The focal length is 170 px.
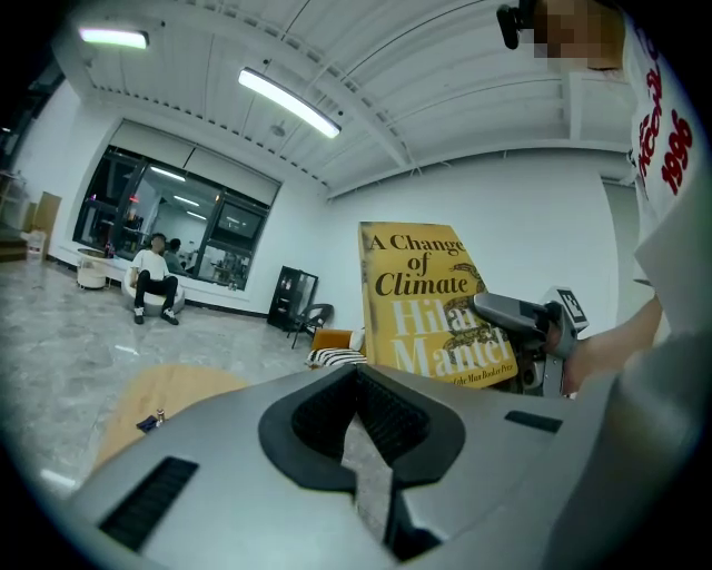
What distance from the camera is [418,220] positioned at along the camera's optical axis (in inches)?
69.59

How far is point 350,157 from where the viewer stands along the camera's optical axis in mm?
2210

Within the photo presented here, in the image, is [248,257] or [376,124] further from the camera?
[248,257]

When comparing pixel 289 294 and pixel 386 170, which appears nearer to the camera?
pixel 386 170

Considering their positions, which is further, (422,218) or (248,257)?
(248,257)

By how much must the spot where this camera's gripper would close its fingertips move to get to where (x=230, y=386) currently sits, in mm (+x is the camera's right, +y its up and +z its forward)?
(-500, -388, 415)

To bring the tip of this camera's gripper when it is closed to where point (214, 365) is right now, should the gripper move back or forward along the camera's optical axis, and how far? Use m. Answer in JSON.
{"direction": "forward", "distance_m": 1.010}

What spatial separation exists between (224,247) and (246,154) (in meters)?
1.690

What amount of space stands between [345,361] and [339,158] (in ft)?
9.022

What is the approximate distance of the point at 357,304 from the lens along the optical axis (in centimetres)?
213.4

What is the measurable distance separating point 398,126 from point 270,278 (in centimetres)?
300.3

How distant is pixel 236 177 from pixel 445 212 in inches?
129.51

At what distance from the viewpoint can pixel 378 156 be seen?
80.58 inches

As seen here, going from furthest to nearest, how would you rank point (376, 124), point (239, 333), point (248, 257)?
point (248, 257) > point (239, 333) > point (376, 124)

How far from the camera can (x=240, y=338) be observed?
1.801 meters

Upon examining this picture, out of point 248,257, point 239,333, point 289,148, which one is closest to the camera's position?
point 239,333

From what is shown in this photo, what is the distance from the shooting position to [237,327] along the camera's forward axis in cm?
205.6

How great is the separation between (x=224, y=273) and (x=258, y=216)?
3.971 feet

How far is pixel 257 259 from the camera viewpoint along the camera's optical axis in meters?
2.716

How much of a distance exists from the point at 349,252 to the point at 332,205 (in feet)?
4.678

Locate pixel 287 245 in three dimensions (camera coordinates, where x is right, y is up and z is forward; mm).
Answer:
(-1197, 627, 2992)

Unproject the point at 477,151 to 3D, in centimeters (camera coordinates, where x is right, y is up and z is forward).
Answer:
(129.8, 131.0, 123.0)

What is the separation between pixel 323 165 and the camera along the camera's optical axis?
2548mm

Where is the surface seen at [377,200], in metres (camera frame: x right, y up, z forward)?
(0.388, 1.166, 2.354)

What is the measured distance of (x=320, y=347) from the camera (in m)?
1.473

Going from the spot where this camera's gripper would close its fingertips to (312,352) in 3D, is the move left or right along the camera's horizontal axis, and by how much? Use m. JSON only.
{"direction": "left", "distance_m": 0.370}

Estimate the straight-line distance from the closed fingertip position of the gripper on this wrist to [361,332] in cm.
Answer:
164.4
